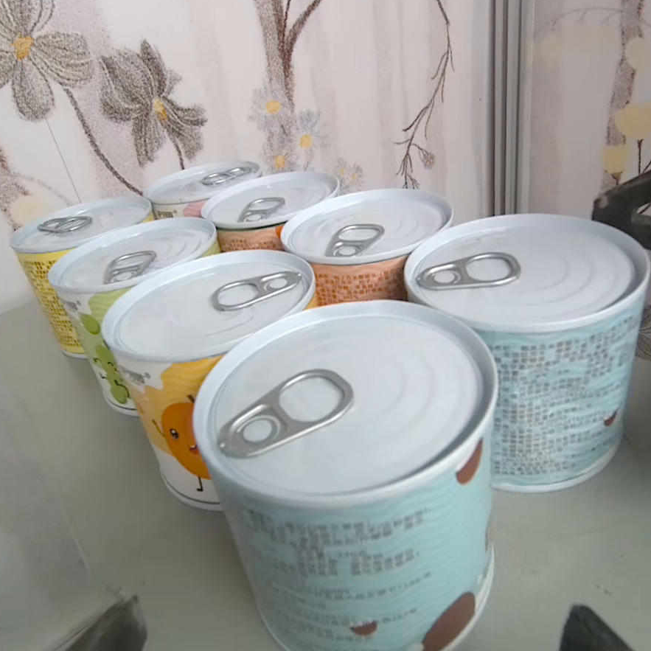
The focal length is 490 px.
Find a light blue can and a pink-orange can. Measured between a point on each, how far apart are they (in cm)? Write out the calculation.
Light blue can: pixel (540, 281), depth ≈ 15.3 cm
Pink-orange can: pixel (354, 235), depth ≈ 20.7 cm
Offset across the image ≈ 6.2 cm
Depth offset = 20.7 - 15.3 = 5.4 cm
Distance = √(offset across the image² + depth offset²) = √(6.2² + 5.4²) = 8.2 cm
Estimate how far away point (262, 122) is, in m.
0.54
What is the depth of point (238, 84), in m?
0.51
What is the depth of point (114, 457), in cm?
21.0
